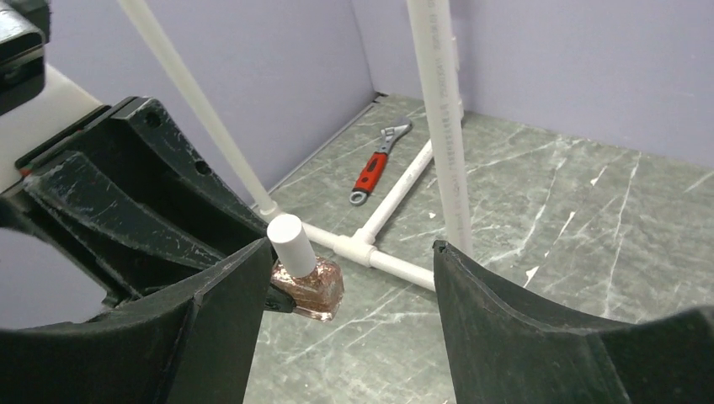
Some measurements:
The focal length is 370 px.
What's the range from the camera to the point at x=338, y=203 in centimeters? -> 68.9
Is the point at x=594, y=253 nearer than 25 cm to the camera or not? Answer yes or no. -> no
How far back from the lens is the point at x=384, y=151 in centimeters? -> 74.0
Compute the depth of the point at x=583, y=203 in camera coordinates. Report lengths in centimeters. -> 53.9
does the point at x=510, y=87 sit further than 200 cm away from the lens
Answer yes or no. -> no
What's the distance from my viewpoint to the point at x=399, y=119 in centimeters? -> 81.1
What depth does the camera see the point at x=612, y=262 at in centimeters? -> 46.8
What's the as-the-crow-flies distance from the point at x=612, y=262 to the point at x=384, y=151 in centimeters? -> 42.9
